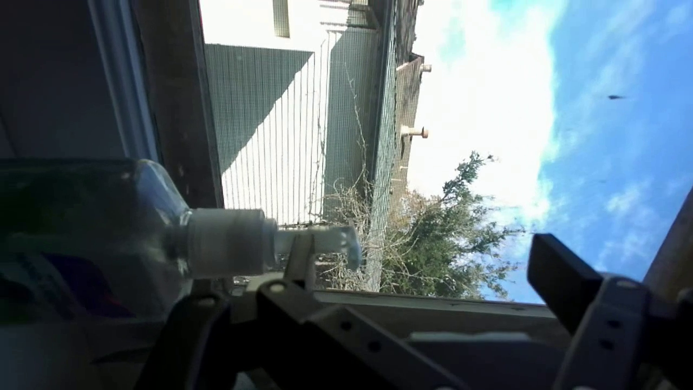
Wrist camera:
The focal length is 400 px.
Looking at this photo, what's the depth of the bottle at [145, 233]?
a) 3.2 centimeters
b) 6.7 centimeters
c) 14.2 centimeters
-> c
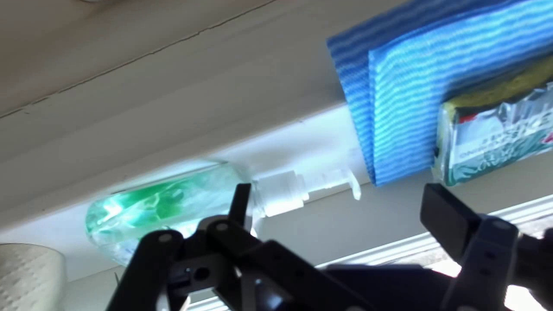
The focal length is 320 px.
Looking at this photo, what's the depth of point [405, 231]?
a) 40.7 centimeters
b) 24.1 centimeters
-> b
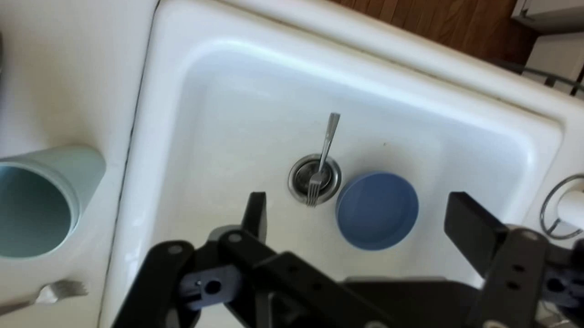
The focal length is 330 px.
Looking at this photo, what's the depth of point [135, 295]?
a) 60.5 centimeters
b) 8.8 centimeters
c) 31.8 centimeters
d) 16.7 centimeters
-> b
